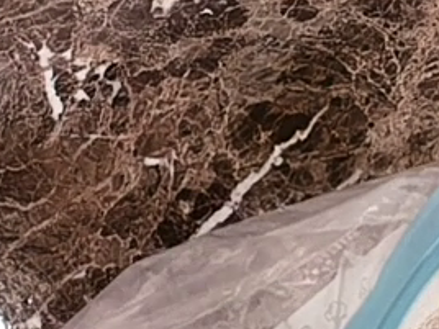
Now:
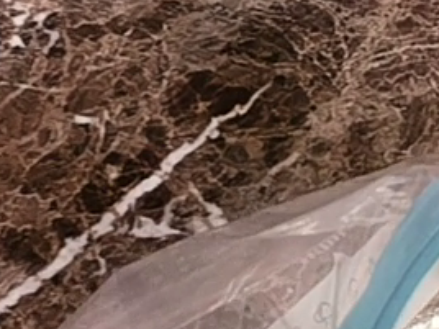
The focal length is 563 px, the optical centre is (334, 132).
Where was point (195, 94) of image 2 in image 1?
[256, 125]
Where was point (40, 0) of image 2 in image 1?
[98, 54]
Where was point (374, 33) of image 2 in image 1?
[424, 44]
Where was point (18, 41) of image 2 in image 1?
[83, 95]
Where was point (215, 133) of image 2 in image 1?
[279, 160]
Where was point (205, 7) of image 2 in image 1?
[257, 40]
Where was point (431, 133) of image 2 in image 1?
out of view
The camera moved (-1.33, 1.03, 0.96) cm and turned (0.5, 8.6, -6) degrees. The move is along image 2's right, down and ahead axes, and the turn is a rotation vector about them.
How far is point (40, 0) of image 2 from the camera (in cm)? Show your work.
In image 1: (98, 54)
Lens distortion: too large to triangulate
Depth by eye ≈ 22.9 cm
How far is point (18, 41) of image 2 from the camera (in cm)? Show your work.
In image 1: (83, 95)
Lens distortion: too large to triangulate
Depth by eye ≈ 22.1 cm
